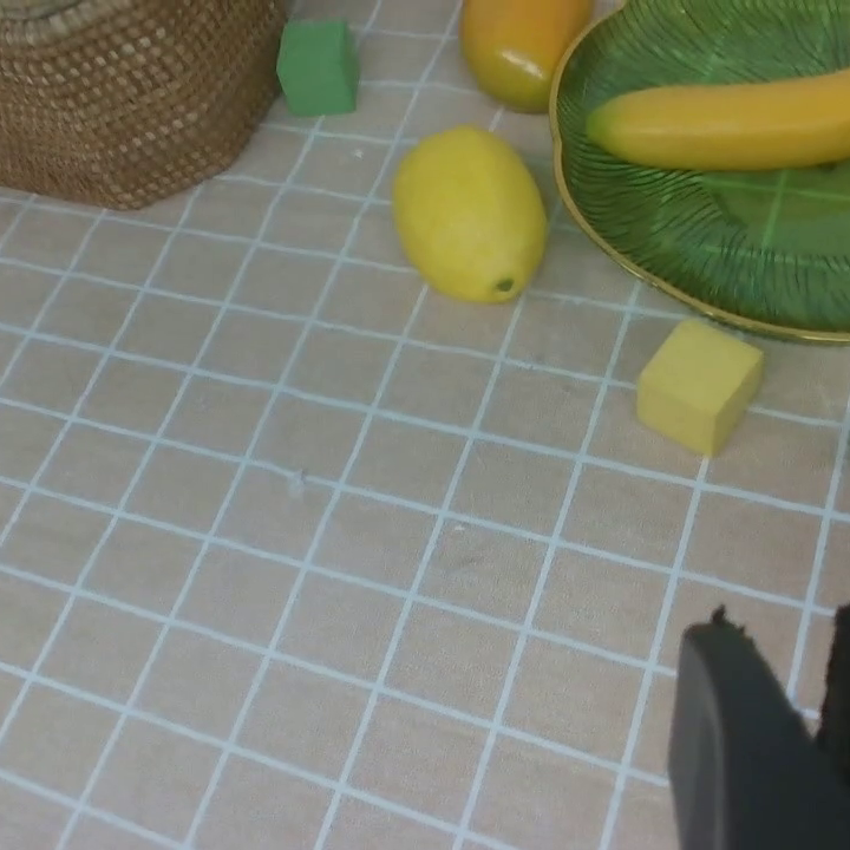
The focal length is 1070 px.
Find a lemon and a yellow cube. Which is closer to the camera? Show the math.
Lemon: at (468, 204), depth ≈ 46.1 cm
Yellow cube: at (699, 379), depth ≈ 41.8 cm
Compare the depths: 41.8 < 46.1
Answer: yellow cube
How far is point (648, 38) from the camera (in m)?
0.527
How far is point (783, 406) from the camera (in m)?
0.443
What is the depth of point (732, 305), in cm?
46.0
